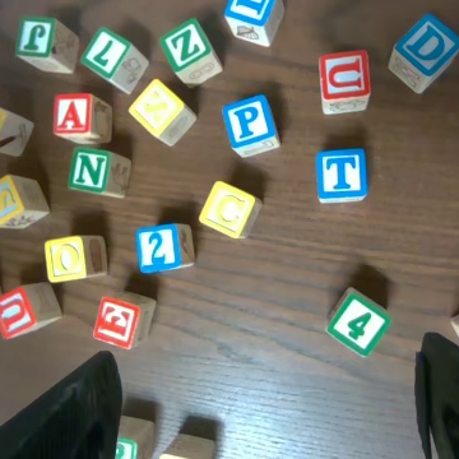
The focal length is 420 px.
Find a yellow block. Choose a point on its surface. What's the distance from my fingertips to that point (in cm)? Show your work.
Where the fingertips would meet: pixel (256, 379), depth: about 9.5 cm
Yellow block: pixel (157, 106), depth: about 28.1 cm
Ahead = object depth - fingertip depth = 28.1 - 9.5 = 18.6 cm
Right of the fingertips: about -6.8 cm
Down from the fingertips: about -11.7 cm
Total distance = sqrt(ahead^2 + right^2 + down^2) = sqrt(18.6^2 + (-6.8)^2 + (-11.7)^2) = 23.0 cm
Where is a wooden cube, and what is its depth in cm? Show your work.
Location: (13, 199)
Opposite edges: (1, 178), (25, 227)
Size in the image = sqrt((25 - 1)^2 + (227 - 178)^2) = 55 px
Real size: about 4.1 cm
Depth = focal length * real size / size in the image = 420 * 4.1 / 55 = 31.3 cm
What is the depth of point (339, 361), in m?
0.283
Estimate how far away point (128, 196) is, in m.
0.315
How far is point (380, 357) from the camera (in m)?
0.278
